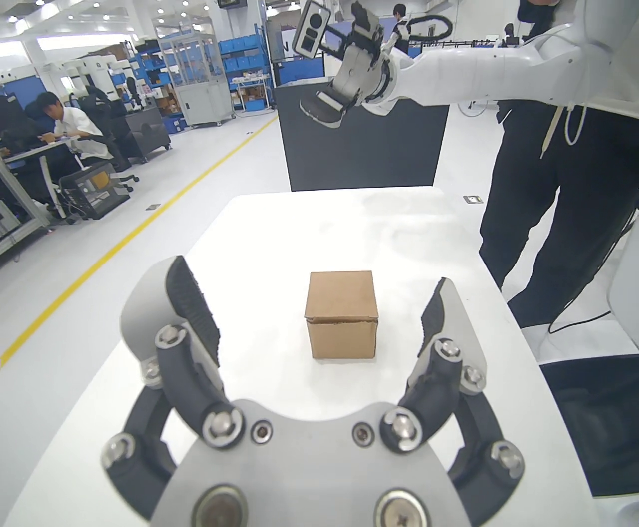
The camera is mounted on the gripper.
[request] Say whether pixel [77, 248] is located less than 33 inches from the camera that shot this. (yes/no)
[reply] no
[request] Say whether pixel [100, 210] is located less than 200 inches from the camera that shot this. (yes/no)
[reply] yes
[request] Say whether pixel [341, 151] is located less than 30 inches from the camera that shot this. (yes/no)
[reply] no
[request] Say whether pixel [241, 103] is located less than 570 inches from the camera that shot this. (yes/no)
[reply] yes
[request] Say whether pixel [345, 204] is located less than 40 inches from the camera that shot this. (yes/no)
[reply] yes
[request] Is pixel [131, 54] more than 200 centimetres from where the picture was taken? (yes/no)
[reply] yes
